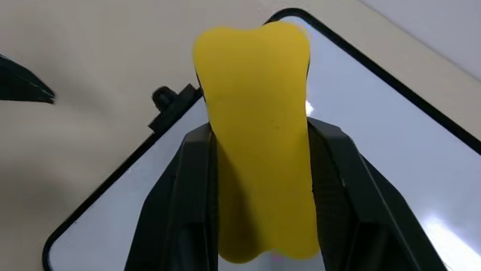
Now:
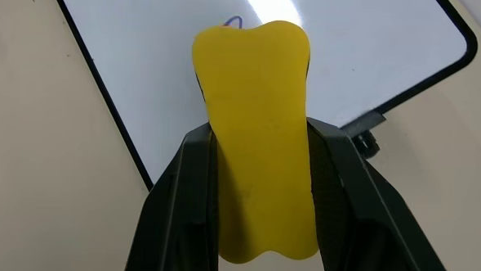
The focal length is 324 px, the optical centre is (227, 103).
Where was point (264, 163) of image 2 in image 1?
moved
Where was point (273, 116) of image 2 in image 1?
moved
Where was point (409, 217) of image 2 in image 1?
on the gripper
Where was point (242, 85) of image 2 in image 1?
moved
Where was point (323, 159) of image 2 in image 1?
on the gripper
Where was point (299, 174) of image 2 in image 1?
moved
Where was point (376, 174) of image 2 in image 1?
on the gripper
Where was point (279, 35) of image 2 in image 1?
moved
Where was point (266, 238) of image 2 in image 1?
moved
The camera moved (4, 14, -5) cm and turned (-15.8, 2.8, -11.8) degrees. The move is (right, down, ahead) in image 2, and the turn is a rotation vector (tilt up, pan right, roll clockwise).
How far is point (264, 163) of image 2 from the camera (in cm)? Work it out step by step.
In image 1: it moved, so can't triangulate
Estimated depth: about 8.7 cm
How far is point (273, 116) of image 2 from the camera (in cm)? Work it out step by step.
In image 1: it moved, so can't triangulate
Estimated depth: about 9.0 cm
